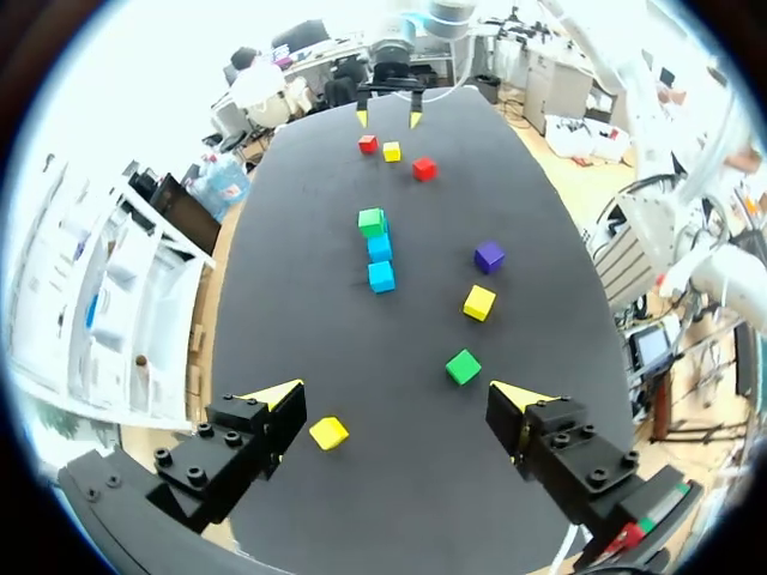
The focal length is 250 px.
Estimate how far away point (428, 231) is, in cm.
39.2
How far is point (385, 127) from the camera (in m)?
0.545
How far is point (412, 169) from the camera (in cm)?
45.8
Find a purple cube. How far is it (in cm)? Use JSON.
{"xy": [488, 256], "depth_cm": 32.4}
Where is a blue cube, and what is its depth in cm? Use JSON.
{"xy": [379, 272], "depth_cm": 34.4}
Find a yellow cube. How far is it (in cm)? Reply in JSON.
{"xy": [328, 431], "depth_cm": 27.1}
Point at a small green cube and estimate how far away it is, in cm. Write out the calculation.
Location: (461, 368)
Edges: (451, 377), (473, 358)
Span in pixels = √((473 − 451)² + (377 − 358)²) = 29 px
Real span ≈ 3.4 cm
Distance = focal length × real span ÷ span in pixels = 250 × 3.4 ÷ 29 = 29.3 cm
